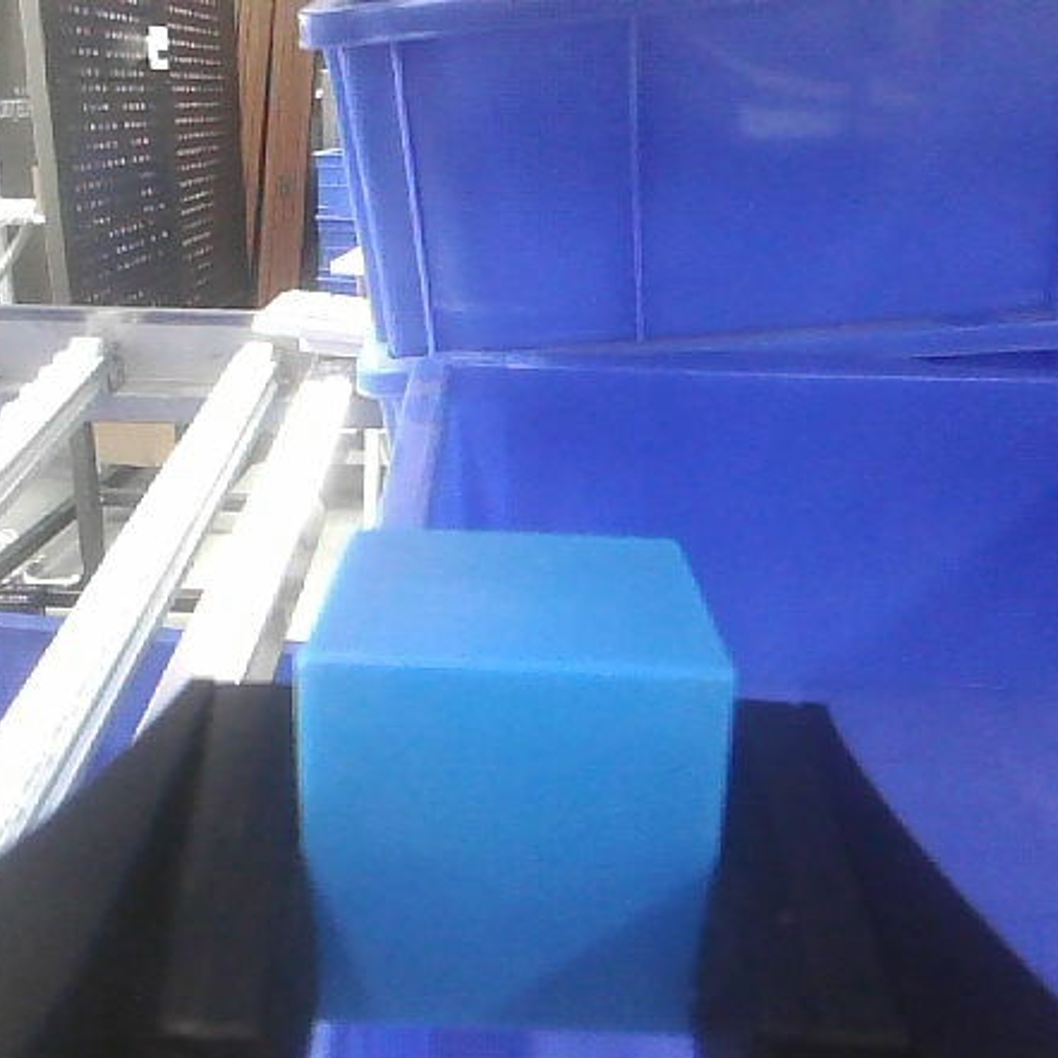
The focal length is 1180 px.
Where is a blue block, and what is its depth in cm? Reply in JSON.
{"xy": [518, 695], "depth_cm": 9.4}
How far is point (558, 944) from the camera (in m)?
0.104
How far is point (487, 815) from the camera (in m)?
0.099
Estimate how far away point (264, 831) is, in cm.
9.5
